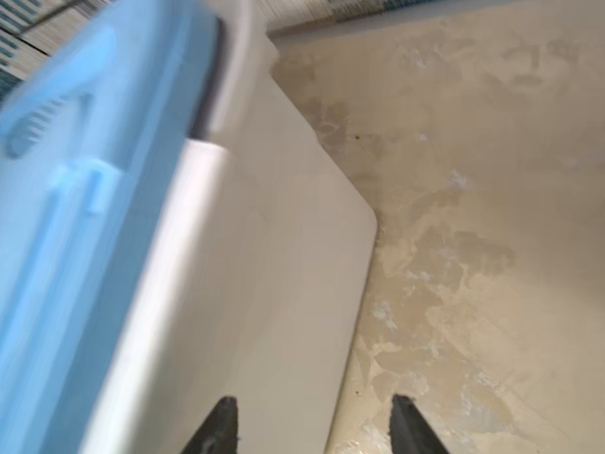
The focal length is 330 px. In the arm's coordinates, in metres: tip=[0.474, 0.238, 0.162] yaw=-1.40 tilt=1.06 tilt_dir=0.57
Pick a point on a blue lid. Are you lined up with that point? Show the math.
Blue lid: at (5, 358)
Spot straight below the gripper: (443, 411)
Error right in the image: about -0.071 m
Error up in the image: about 0.015 m
Image right, in the arm's axes = (cos(yaw), sin(yaw)) = (cos(-1.40), sin(-1.40)) = (0.170, -0.985)
Image up, in the arm's axes = (-sin(yaw), cos(yaw)) = (0.985, 0.170)
Move = error right * image right + error up * image up = -0.071 * (0.170, -0.985) + 0.015 * (0.985, 0.170) = (0.003, 0.072) m
New position = tip + move = (0.474, 0.238) + (0.003, 0.072) = (0.477, 0.310) m
Distance to move = sqrt(0.003^2 + 0.072^2) = 0.072 m
Lined up (within 0.02 m)? 0.072 >= 0.02, so no
